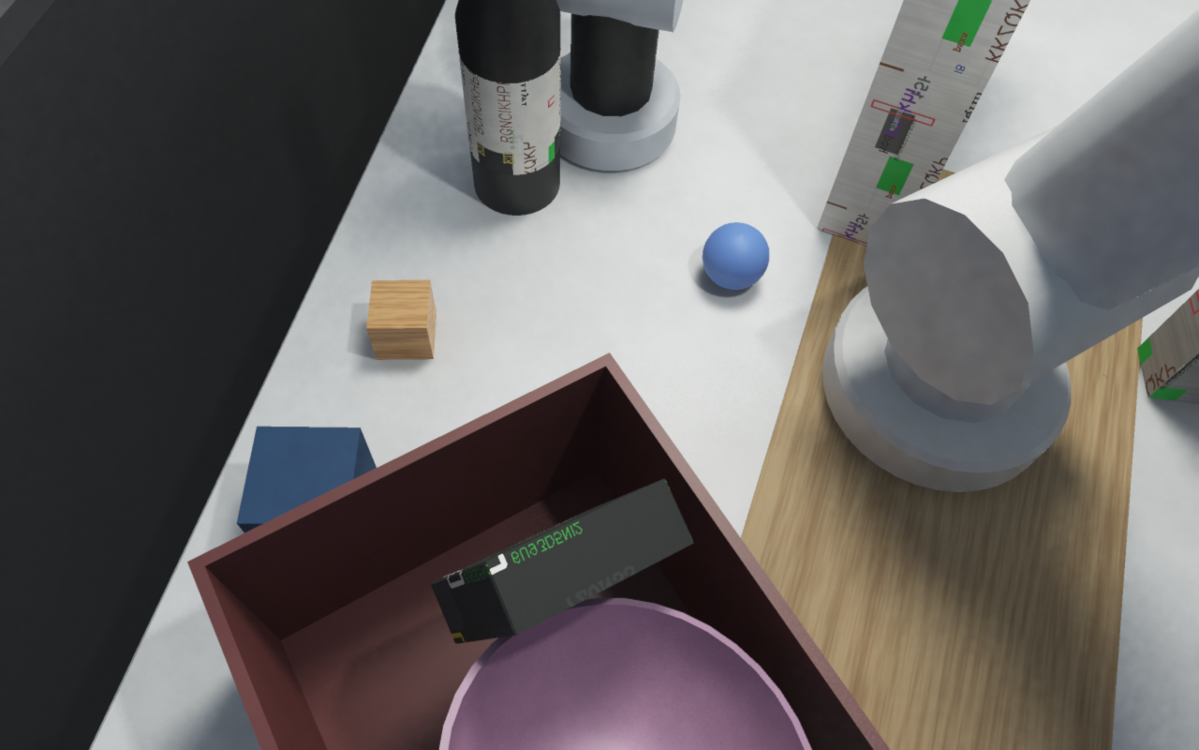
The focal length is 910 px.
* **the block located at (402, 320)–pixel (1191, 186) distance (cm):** 39
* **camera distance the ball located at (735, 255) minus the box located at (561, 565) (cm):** 23
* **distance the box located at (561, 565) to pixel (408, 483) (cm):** 11
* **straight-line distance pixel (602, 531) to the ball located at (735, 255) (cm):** 27
